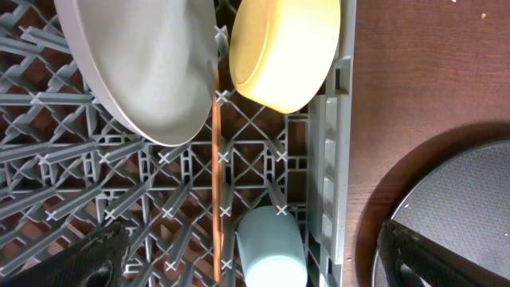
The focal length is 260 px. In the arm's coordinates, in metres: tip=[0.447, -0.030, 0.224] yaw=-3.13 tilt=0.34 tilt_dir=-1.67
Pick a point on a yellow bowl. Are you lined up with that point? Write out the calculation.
Yellow bowl: pixel (284, 52)
Where the gripper would land: (247, 149)
Error right in the picture ≈ 0.024 m
Error up in the picture ≈ 0.088 m
Picture right, in the arm's axes = (cos(yaw), sin(yaw)) = (cos(-3.13), sin(-3.13)) = (-1.000, -0.012)
Picture up, in the arm's axes = (-sin(yaw), cos(yaw)) = (0.012, -1.000)
Move = error right * picture right + error up * picture up = 0.024 * (-1.000, -0.012) + 0.088 * (0.012, -1.000) = (-0.023, -0.088) m
Goal = tip + move = (0.447, -0.030) + (-0.023, -0.088) = (0.424, -0.118) m
Distance to move = sqrt((-0.023)^2 + (-0.088)^2) = 0.091 m
Lined up (within 0.02 m)? 0.091 >= 0.02, so no
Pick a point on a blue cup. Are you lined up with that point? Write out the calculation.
Blue cup: pixel (271, 247)
Where the gripper would land: (247, 149)
Error right in the picture ≈ 0.021 m
Error up in the picture ≈ -0.079 m
Picture right, in the arm's axes = (cos(yaw), sin(yaw)) = (cos(-3.13), sin(-3.13)) = (-1.000, -0.012)
Picture up, in the arm's axes = (-sin(yaw), cos(yaw)) = (0.012, -1.000)
Move = error right * picture right + error up * picture up = 0.021 * (-1.000, -0.012) + (-0.079) * (0.012, -1.000) = (-0.022, 0.079) m
Goal = tip + move = (0.447, -0.030) + (-0.022, 0.079) = (0.425, 0.049) m
Distance to move = sqrt((-0.022)^2 + 0.079^2) = 0.082 m
Lined up (within 0.02 m)? 0.082 >= 0.02, so no
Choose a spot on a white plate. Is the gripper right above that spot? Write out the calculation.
White plate: pixel (151, 72)
Where the gripper would land: (247, 149)
Error right in the picture ≈ -0.074 m
Error up in the picture ≈ 0.075 m
Picture right, in the arm's axes = (cos(yaw), sin(yaw)) = (cos(-3.13), sin(-3.13)) = (-1.000, -0.012)
Picture up, in the arm's axes = (-sin(yaw), cos(yaw)) = (0.012, -1.000)
Move = error right * picture right + error up * picture up = -0.074 * (-1.000, -0.012) + 0.075 * (0.012, -1.000) = (0.075, -0.074) m
Goal = tip + move = (0.447, -0.030) + (0.075, -0.074) = (0.522, -0.104) m
Distance to move = sqrt(0.075^2 + (-0.074)^2) = 0.105 m
Lined up (within 0.02 m)? 0.105 >= 0.02, so no
